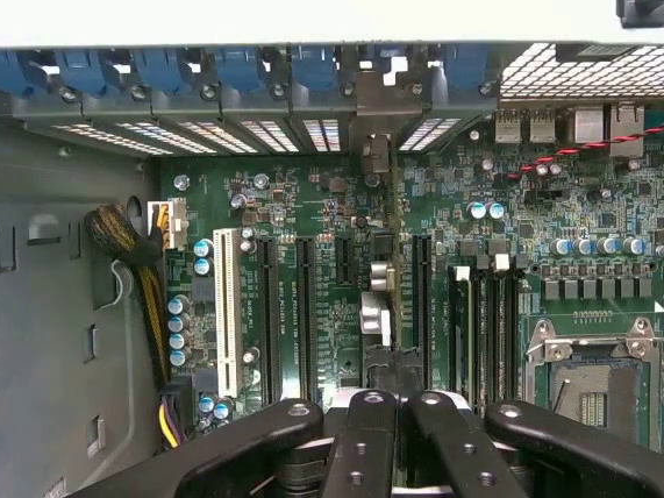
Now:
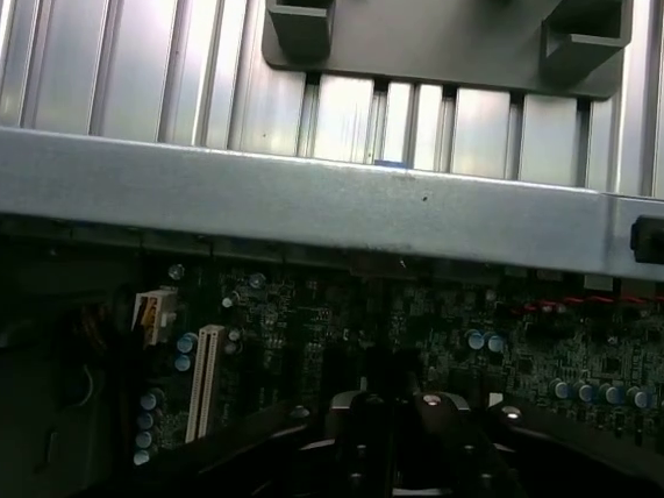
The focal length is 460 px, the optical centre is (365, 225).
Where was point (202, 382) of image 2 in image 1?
[224, 280]
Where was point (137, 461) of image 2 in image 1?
[174, 361]
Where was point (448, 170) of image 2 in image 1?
hidden
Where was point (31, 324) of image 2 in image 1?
[56, 220]
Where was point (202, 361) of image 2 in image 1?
[221, 261]
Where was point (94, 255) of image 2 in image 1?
[101, 162]
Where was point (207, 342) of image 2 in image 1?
[223, 243]
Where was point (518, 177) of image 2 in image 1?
hidden
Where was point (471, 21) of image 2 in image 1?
out of view
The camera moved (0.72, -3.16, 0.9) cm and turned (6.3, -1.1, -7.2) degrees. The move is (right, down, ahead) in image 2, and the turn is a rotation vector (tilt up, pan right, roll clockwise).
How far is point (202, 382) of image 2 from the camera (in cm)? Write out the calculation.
In image 1: (224, 280)
Lens distortion: small
Corrected for the turn = (224, 280) rotated by (-6.3, 1.1, 7.2) degrees = (222, 314)
Shift in y = 314 - 382 = -68 px
Pixels from centre = 314 - 225 = 89 px
Depth = (focal length × move down - pixels from centre × move ahead) / shift = (460 × (-3.16) - 89 × 0.9) / (-68) = (-1453.6 - 80.1) / (-68) = -1533.7 / (-68) = 22.6 cm
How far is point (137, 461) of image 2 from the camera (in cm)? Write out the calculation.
In image 1: (174, 361)
Lens distortion: small
Corrected for the turn = (174, 361) rotated by (-6.3, 1.1, 7.2) degrees = (158, 391)
Shift in y = 391 - 461 = -70 px
Pixels from centre = 391 - 225 = 166 px
Depth = (focal length × move down - pixels from centre × move ahead) / shift = (460 × (-3.16) - 166 × 0.9) / (-70) = (-1453.6 - 149.4) / (-70) = -1603 / (-70) = 22.9 cm
